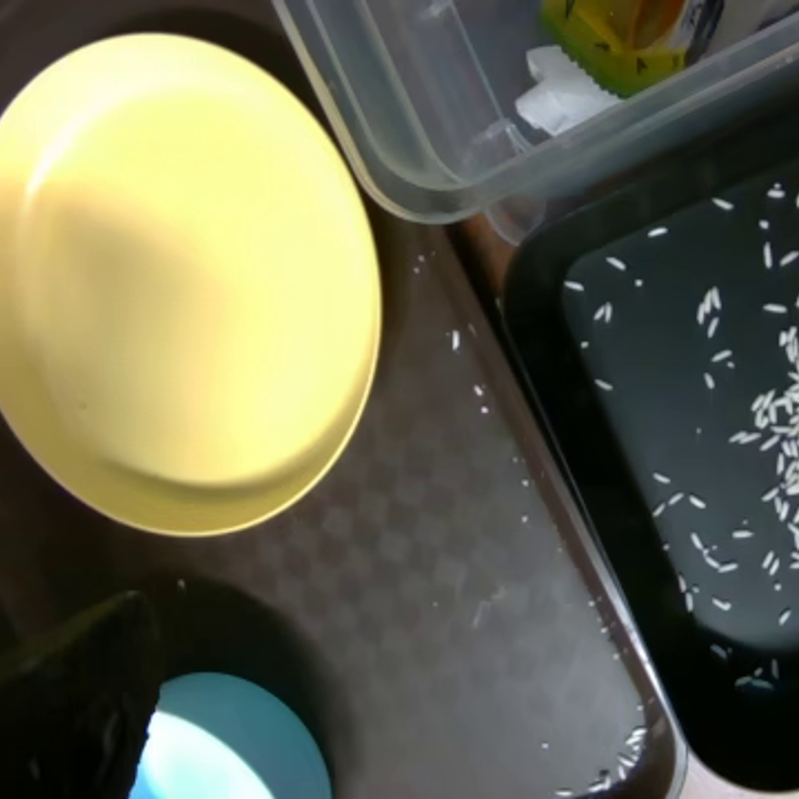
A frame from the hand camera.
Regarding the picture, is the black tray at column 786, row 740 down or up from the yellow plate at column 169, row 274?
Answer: down
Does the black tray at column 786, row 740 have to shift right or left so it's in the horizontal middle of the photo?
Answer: left
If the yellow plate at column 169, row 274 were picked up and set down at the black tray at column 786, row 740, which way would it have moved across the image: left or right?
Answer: right
